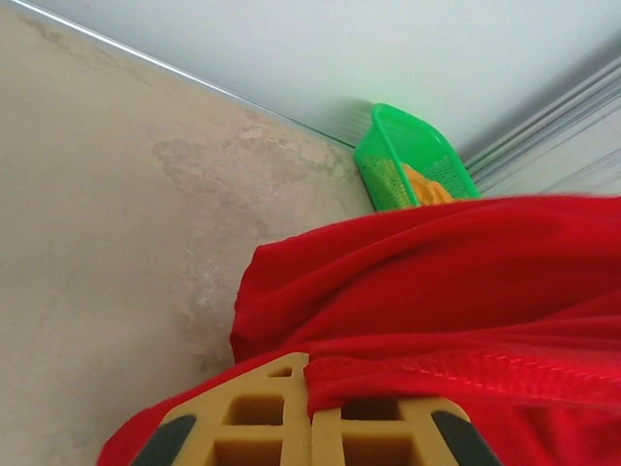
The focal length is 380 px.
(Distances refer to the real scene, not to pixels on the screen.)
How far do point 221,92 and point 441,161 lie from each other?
493 mm

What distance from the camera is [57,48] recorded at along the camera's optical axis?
1.447ft

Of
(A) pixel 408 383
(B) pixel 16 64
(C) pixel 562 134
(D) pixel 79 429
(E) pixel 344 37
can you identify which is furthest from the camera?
(C) pixel 562 134

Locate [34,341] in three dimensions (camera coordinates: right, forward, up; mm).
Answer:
(-211, 290, -86)

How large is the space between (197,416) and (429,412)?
0.039 metres

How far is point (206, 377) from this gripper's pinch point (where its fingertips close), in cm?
29.9

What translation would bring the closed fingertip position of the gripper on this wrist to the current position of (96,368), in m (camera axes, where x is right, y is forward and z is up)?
(-0.172, 0.212, -0.078)

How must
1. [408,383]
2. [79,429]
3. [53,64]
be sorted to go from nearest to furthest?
[408,383] → [79,429] → [53,64]

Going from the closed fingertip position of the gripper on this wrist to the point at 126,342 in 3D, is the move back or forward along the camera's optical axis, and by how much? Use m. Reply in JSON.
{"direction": "forward", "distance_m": 0.235}

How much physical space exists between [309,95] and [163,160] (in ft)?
1.209

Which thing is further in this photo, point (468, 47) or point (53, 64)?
point (468, 47)

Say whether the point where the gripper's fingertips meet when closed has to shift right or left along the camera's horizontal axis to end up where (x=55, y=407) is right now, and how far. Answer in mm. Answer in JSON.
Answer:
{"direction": "left", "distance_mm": 187}

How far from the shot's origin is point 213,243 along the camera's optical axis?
1.438 ft

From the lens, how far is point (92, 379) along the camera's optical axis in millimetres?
300

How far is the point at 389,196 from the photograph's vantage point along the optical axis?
643mm

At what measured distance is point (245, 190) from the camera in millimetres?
513

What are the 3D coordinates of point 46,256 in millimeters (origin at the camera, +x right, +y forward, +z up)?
(-225, 323, -23)

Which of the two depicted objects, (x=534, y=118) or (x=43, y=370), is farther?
(x=534, y=118)

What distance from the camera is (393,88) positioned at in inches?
29.28

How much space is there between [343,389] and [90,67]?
1.718 ft

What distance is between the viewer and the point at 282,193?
1.831 ft

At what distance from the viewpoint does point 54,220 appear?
0.342m

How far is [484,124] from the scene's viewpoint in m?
0.886

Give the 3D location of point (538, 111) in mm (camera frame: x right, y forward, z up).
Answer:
(503, 813, 259)

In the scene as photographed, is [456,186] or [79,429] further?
[456,186]

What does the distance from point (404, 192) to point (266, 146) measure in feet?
0.763
